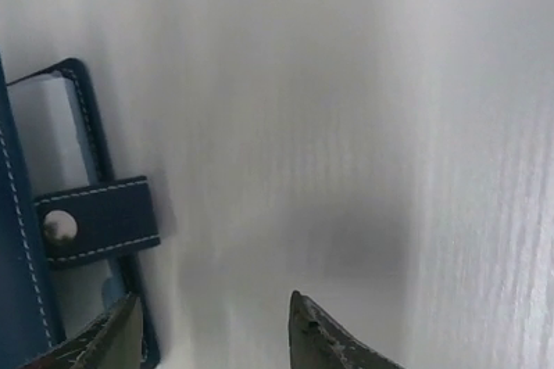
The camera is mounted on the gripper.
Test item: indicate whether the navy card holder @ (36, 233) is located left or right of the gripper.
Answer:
Left.
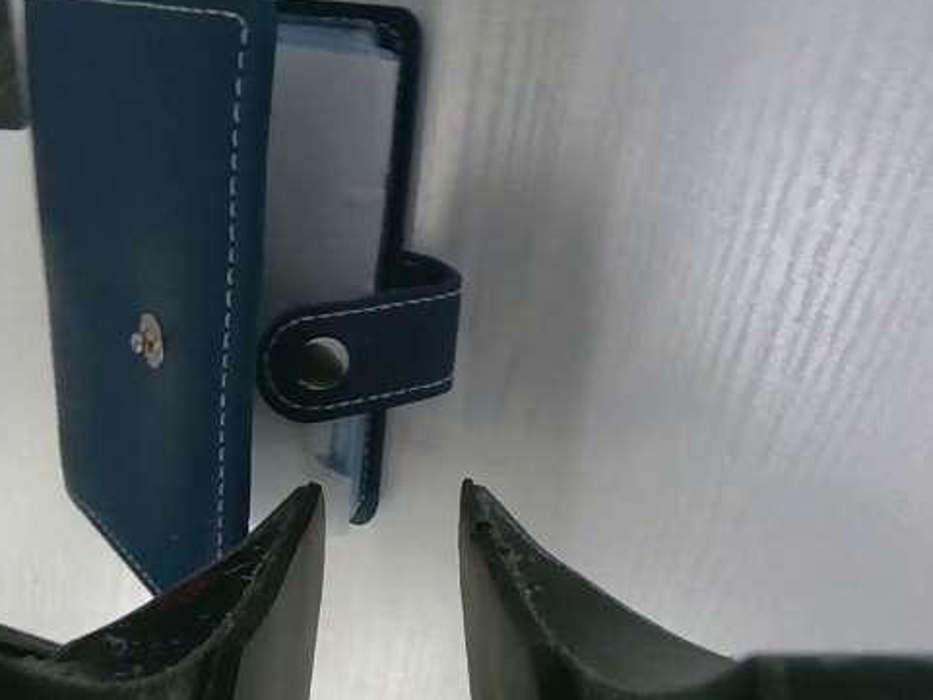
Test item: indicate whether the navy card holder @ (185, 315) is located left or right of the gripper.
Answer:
Left.
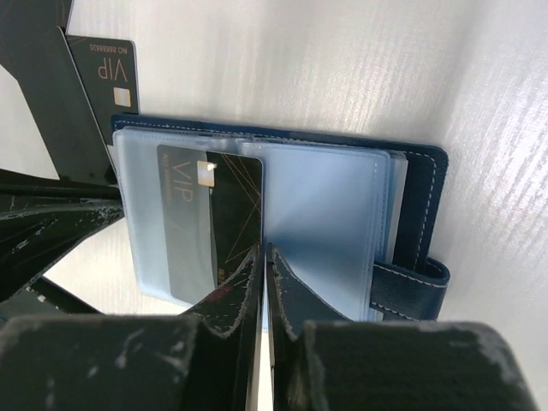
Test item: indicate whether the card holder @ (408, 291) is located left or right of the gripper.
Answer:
Right.
